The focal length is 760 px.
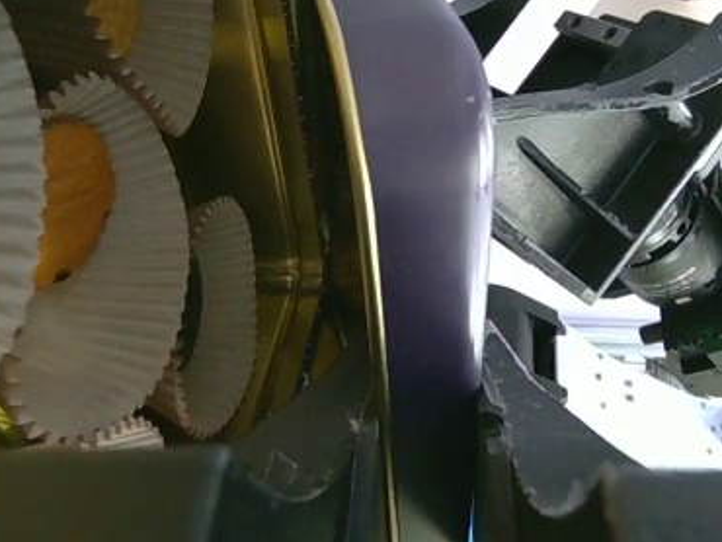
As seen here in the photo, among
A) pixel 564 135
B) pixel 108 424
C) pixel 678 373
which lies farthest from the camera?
pixel 678 373

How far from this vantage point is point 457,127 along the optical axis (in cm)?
8.6

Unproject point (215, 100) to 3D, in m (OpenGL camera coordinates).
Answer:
(-0.049, 0.059, -0.267)

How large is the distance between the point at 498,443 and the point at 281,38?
194mm

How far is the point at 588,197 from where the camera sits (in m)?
0.220

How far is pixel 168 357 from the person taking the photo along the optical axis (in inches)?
8.11

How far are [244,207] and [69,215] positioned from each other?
10.1 centimetres

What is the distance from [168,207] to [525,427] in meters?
0.152

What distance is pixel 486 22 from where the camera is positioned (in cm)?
29.8

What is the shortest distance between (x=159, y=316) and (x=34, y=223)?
0.062m

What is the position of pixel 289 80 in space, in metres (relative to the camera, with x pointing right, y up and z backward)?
(-0.024, 0.065, -0.260)

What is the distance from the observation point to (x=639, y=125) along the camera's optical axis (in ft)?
0.729

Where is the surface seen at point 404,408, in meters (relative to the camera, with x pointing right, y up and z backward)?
(0.006, -0.017, -0.097)

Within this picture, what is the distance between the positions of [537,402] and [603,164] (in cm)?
14.3

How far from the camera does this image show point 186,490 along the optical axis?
0.038 m

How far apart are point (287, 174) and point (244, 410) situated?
8.5cm

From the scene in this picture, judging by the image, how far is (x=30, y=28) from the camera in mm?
188

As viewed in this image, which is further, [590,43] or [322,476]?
[590,43]

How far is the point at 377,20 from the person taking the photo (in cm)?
9.0

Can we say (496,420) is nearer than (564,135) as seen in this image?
Yes

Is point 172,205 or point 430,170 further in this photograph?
point 172,205

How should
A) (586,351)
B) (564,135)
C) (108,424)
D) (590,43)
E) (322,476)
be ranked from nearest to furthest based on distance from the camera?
(322,476) < (108,424) < (564,135) < (590,43) < (586,351)

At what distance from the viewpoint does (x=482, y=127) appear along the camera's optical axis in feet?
0.289
